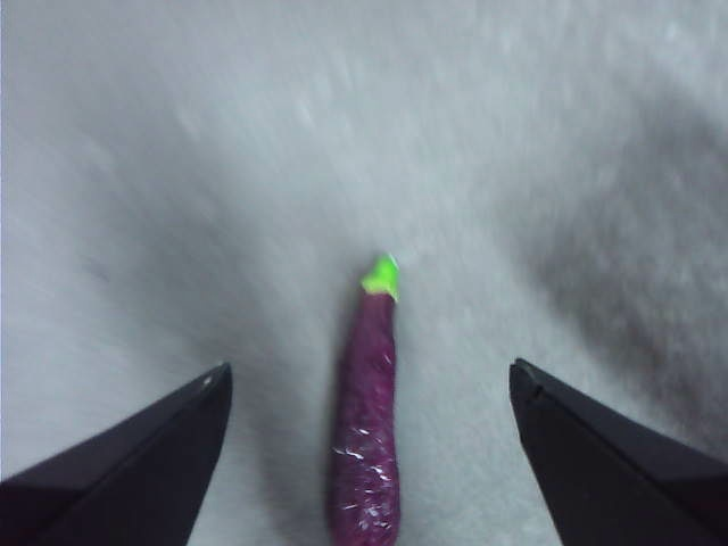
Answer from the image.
In the wrist view, how should the gripper be shifted to sit in line with the purple eggplant at (362, 506)? [cm] -> 0.5 left, 13.0 down
How far in front of the end effector tip, along its axis, is the purple eggplant at (362, 506)? [cm] -> 8.9
